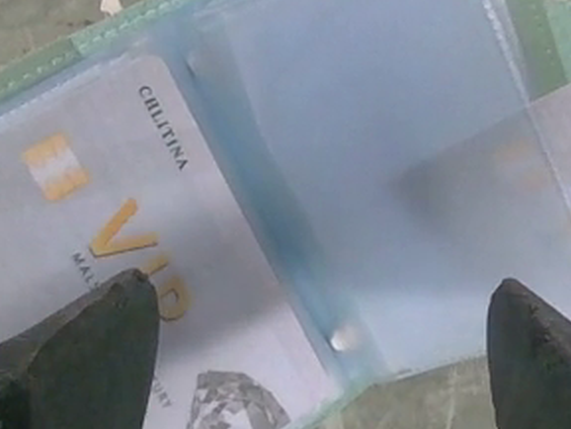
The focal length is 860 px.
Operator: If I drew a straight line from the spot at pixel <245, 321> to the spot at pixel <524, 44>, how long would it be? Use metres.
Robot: ~0.092 metres
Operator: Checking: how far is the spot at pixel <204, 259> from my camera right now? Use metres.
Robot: I'd estimate 0.178 metres.
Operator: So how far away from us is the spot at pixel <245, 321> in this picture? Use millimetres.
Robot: 184 millimetres or so.
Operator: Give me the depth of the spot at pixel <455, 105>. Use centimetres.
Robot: It's roughly 19.2 centimetres from the lens.
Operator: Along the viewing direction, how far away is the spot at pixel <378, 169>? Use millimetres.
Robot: It's 188 millimetres away.
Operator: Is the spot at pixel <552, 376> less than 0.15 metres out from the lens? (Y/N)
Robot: Y.
